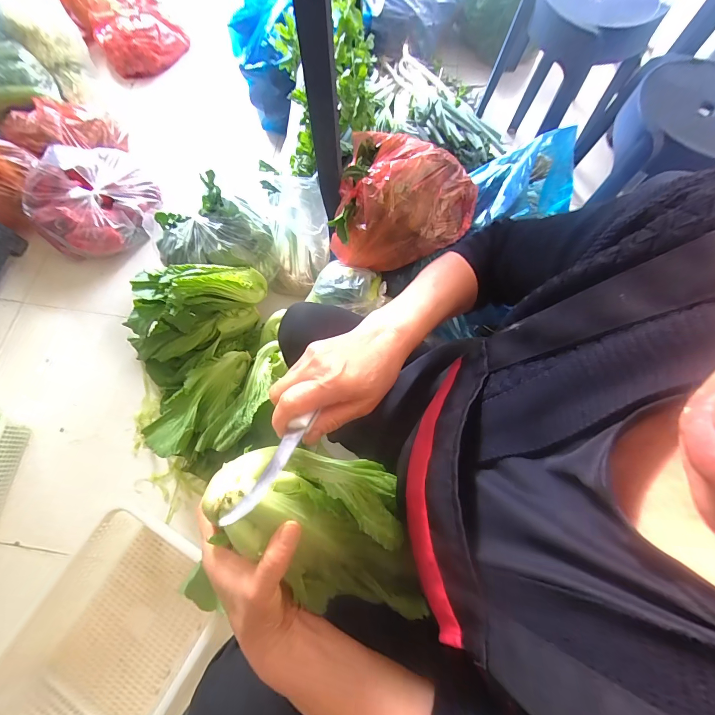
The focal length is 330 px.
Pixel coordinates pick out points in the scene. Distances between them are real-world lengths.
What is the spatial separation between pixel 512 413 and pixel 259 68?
1.222m

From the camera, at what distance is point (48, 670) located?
0.672 metres

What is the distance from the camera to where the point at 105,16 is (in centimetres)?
121.2

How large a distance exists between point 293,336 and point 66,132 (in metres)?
1.123

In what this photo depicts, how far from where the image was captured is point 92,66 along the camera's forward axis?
3.891 ft

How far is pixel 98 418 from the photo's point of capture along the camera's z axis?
86.6cm

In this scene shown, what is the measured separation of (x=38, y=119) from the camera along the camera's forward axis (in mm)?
952

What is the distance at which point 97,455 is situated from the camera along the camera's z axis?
2.762ft

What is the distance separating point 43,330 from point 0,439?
311 millimetres

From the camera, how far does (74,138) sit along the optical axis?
1.001 metres

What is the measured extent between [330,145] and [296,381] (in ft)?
2.027

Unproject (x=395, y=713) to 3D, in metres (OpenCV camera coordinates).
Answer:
(0.030, 0.287, 0.268)

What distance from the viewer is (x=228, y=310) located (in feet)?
2.785

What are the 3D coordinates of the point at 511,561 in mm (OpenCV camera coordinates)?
(99, 131, 214)

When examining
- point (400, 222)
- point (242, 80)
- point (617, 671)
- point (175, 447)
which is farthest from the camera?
point (242, 80)

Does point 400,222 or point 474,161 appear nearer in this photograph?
point 400,222

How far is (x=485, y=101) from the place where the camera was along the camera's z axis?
0.948 meters

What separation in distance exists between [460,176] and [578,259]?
531 mm

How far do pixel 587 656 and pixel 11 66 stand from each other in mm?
1709

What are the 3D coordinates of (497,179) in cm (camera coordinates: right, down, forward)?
(32.4, -41.1, 76.8)

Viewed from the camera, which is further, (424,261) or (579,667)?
(424,261)

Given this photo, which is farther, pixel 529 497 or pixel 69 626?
pixel 69 626

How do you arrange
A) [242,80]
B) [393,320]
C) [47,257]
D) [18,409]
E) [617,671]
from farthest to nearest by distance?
[242,80], [47,257], [18,409], [393,320], [617,671]
